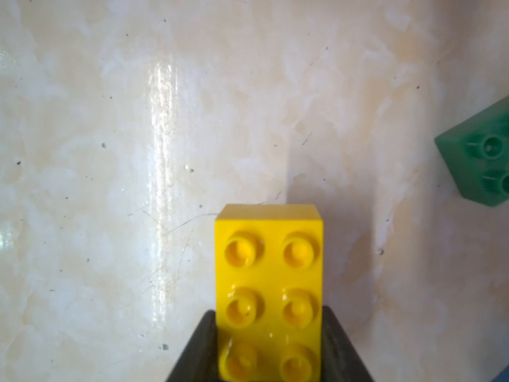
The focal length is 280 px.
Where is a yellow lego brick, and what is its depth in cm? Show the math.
Position in the image: (269, 238)
Opposite edges: (216, 295), (321, 295)
Apparent span = 321 - 216 = 105 px
True span ≈ 3.1 cm
Depth = focal length * true span / apparent span = 280 * 3.1 / 105 = 8.3 cm
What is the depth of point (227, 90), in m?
0.14
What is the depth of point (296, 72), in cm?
13.3
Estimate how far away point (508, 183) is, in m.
0.11
